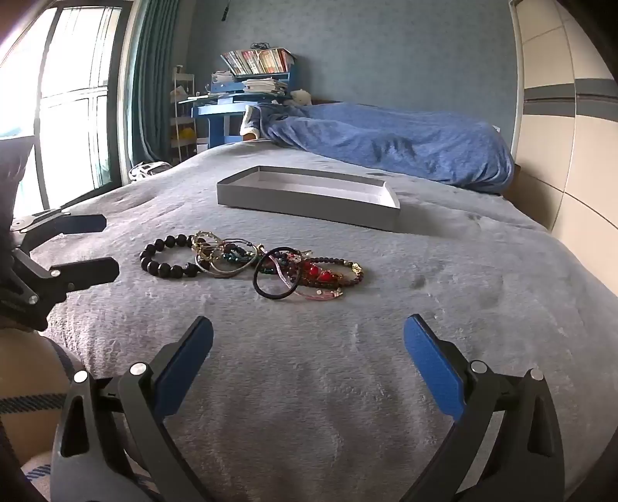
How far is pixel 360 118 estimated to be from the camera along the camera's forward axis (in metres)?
1.149

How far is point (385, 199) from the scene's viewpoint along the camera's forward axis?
0.449 m

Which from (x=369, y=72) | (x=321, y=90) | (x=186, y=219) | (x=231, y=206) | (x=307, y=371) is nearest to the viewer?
(x=307, y=371)

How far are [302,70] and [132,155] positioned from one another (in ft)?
5.321

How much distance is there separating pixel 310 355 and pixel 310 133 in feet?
3.805

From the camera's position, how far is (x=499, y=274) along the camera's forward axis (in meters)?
0.254

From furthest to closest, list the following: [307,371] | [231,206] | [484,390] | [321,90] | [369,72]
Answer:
1. [321,90]
2. [369,72]
3. [231,206]
4. [307,371]
5. [484,390]

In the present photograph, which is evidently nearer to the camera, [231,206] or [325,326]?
[325,326]

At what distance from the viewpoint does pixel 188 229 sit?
299 millimetres

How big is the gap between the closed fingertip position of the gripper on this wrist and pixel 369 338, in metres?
0.060

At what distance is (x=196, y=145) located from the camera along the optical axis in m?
2.078

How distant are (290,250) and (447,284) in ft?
0.580

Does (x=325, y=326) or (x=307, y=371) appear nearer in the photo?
(x=307, y=371)

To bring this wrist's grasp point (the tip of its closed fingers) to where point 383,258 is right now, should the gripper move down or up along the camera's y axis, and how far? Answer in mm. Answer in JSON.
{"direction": "up", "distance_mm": 31}

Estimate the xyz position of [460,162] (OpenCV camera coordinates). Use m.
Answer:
(0.676, -0.400, 0.828)

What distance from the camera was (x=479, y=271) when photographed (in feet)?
0.851

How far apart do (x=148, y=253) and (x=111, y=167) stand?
2.194 metres

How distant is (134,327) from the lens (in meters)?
0.138

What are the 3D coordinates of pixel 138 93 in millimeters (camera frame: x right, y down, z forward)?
(-1406, -1345, 1269)

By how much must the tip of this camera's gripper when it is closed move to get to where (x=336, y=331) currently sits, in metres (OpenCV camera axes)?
(0.021, 0.020, 0.037)

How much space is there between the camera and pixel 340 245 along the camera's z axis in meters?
0.292

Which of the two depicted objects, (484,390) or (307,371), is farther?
(307,371)

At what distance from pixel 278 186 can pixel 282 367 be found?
16.82 inches

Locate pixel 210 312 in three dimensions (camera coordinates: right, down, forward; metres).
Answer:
(-0.074, 0.046, 0.170)

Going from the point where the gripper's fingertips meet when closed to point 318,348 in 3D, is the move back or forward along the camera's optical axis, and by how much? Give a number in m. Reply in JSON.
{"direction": "forward", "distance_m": 0.022}

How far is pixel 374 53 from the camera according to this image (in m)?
1.334

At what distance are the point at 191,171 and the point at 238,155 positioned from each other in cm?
28.1
